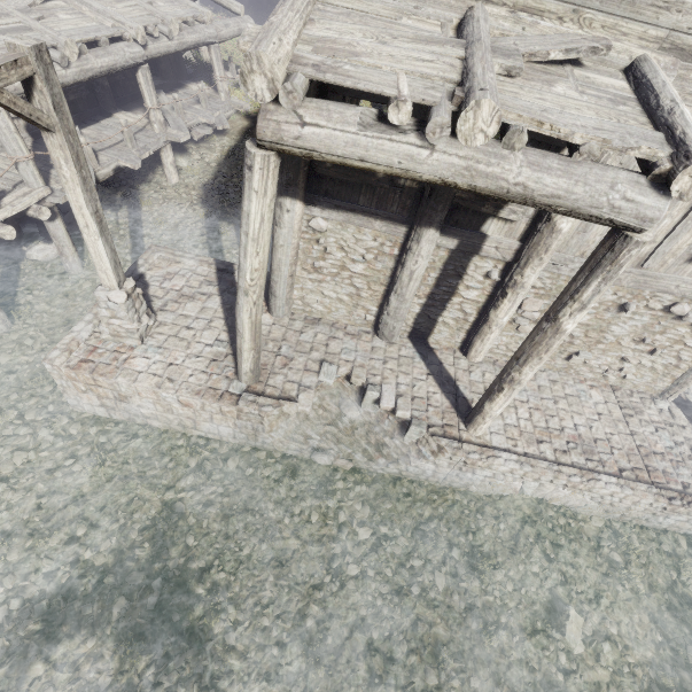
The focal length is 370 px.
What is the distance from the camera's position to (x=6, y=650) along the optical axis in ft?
17.9

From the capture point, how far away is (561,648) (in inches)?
249

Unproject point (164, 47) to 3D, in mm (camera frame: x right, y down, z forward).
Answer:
(-5557, -9154, 11013)

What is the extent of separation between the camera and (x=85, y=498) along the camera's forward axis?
22.5 feet

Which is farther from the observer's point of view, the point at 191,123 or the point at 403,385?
the point at 191,123

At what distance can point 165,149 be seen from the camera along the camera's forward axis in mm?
12075

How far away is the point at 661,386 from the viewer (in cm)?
891

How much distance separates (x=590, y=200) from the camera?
3.95 metres

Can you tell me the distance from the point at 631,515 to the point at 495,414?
3905 millimetres

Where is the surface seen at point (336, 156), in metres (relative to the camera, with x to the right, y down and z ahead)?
(-0.10, -2.06, 3.94)

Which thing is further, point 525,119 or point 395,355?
point 395,355

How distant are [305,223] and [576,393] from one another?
7.32m

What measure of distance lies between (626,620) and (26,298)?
15.0 meters

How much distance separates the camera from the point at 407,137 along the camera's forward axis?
3.80 m

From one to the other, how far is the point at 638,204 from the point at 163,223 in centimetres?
1219

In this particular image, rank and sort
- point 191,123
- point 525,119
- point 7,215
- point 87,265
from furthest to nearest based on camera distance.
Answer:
point 191,123 > point 87,265 > point 7,215 > point 525,119

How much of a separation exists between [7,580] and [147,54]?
13125mm

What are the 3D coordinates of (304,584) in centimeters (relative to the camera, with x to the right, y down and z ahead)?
(-71, 412, 645)

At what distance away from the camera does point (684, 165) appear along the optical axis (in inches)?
143

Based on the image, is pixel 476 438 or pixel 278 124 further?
pixel 476 438

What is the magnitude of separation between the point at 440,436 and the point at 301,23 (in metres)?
6.72

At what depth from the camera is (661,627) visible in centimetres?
672

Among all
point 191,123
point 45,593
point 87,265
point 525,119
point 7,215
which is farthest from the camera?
point 191,123
